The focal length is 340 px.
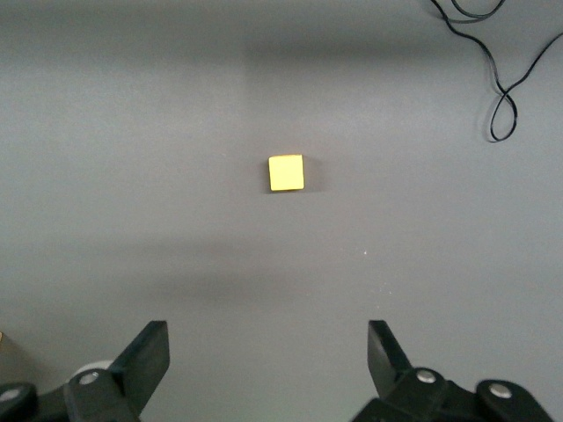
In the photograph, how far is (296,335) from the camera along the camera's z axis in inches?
23.91

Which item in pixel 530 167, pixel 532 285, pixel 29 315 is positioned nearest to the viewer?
pixel 530 167

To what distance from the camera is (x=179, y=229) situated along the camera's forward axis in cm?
58.1

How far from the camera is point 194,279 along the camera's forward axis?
1.955ft

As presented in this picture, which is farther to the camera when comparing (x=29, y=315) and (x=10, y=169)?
(x=29, y=315)

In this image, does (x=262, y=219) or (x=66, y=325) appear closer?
(x=262, y=219)

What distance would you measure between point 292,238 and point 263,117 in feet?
0.669

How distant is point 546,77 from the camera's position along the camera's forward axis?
512 mm

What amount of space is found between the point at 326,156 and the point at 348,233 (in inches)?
5.26

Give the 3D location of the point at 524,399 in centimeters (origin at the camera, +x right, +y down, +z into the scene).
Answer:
(6.5, 5.1, 9.2)

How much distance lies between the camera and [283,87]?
0.532m

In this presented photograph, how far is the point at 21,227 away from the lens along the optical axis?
0.593 m

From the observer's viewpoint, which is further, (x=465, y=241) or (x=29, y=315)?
(x=29, y=315)

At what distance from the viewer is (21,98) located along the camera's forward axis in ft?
1.812

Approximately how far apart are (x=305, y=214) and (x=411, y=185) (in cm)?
17.8

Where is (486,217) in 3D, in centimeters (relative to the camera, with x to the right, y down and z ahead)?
(33.2, 0.9, 55.5)

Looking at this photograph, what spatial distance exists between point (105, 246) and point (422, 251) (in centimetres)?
54.6

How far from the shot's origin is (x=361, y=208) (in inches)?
22.10

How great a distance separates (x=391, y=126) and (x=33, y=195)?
613 mm

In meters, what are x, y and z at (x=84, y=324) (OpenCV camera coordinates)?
(-0.366, 0.207, 0.621)

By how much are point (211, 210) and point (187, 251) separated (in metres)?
0.084

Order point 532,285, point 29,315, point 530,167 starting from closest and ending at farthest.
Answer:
point 530,167, point 532,285, point 29,315

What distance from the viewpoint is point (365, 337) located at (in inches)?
23.73
